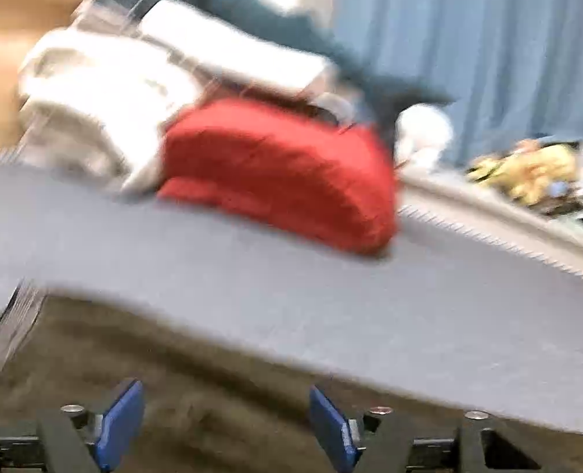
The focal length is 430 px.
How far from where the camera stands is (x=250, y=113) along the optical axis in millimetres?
1010

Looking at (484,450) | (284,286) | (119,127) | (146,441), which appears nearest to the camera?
(484,450)

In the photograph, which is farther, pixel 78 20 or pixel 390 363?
pixel 78 20

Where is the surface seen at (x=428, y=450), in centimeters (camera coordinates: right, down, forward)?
(3.0, 4.3, 8.1)

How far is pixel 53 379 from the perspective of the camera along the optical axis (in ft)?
1.319

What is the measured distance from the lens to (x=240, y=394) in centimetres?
46.3

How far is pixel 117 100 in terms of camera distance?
1038 mm

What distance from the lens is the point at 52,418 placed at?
7.9cm

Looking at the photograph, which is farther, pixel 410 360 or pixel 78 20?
pixel 78 20

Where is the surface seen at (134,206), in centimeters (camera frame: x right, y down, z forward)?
(-37.7, -7.9, 101.5)

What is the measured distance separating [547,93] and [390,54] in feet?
2.515

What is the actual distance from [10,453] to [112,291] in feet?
1.978

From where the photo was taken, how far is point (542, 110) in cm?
173.4

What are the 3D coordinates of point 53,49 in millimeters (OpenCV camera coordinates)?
(-676, -582, 1078)

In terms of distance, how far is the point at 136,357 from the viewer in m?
0.476

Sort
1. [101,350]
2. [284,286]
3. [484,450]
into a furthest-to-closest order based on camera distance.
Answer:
[284,286] > [101,350] > [484,450]

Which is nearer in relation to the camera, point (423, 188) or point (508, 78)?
point (423, 188)

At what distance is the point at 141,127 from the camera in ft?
3.395

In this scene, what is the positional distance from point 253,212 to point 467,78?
1374mm

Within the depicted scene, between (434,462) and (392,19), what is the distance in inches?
83.90

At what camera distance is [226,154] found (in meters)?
0.968

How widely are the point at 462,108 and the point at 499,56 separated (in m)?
0.318

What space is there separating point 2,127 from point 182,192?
65.1 centimetres
